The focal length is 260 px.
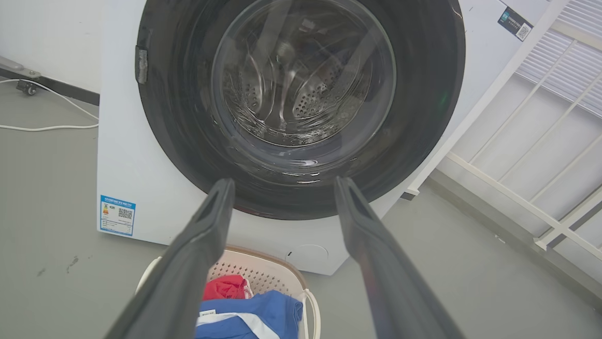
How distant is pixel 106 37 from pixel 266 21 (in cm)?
22.7

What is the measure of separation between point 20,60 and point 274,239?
3.688 feet

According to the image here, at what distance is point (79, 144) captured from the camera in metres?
0.770

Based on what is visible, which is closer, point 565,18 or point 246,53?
point 246,53

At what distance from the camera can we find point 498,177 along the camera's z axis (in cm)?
172.6

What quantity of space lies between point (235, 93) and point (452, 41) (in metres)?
0.344

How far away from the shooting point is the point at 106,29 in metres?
0.335

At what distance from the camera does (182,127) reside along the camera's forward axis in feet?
1.325

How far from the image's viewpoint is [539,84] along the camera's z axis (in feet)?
4.872

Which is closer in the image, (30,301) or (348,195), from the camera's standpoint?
(348,195)

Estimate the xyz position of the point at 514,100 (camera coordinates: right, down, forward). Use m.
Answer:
(1.340, -0.435, 1.586)

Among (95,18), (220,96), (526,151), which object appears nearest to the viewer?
(220,96)

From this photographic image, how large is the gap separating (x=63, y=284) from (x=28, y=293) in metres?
0.055

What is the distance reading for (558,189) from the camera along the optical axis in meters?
1.539

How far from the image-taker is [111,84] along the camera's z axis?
37.8 centimetres

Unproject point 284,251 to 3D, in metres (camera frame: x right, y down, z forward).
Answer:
(-0.045, 0.210, 0.654)

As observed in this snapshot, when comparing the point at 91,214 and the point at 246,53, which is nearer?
the point at 246,53

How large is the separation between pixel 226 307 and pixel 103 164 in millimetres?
345

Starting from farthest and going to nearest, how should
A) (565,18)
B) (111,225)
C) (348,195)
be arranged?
(565,18) → (111,225) → (348,195)

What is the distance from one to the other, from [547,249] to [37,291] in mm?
2372

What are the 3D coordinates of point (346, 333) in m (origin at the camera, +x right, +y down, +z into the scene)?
(0.115, 0.419, 0.652)

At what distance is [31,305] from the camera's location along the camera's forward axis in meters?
0.425

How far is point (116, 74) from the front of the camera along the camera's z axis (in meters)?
0.371
